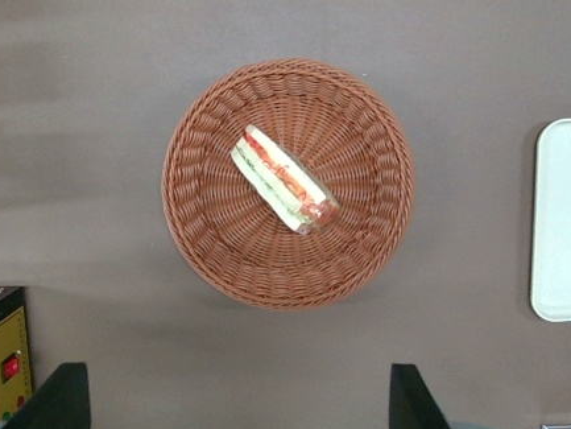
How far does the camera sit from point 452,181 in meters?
0.641

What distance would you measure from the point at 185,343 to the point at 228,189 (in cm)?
21.1

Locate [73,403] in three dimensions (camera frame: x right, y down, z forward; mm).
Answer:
(-55, 49, 132)

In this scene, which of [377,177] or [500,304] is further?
[500,304]

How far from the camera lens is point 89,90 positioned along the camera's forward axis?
0.607 metres

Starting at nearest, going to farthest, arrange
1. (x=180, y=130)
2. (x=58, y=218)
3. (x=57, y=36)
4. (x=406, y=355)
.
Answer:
(x=180, y=130), (x=57, y=36), (x=58, y=218), (x=406, y=355)

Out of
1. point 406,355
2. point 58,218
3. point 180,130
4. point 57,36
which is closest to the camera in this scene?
point 180,130

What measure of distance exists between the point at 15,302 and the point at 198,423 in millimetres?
279

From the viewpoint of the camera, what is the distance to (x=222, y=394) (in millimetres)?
673

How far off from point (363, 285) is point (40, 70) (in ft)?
1.549

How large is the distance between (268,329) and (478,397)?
0.302 m

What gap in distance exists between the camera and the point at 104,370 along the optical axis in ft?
2.184

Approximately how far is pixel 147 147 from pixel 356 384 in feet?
1.340

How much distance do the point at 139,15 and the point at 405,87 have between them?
12.94 inches

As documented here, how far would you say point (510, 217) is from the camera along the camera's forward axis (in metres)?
0.650

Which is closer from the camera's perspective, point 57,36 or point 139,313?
point 57,36

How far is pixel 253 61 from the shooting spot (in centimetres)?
60.8

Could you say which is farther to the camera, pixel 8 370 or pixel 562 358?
pixel 562 358

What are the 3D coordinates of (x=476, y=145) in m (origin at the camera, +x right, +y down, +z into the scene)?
(0.237, -0.085, 0.634)

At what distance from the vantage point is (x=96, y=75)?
604 millimetres

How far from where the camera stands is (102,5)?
591 millimetres

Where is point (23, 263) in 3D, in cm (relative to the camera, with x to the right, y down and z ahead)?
(-33.1, 6.2, 64.1)

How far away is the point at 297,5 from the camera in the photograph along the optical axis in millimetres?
598
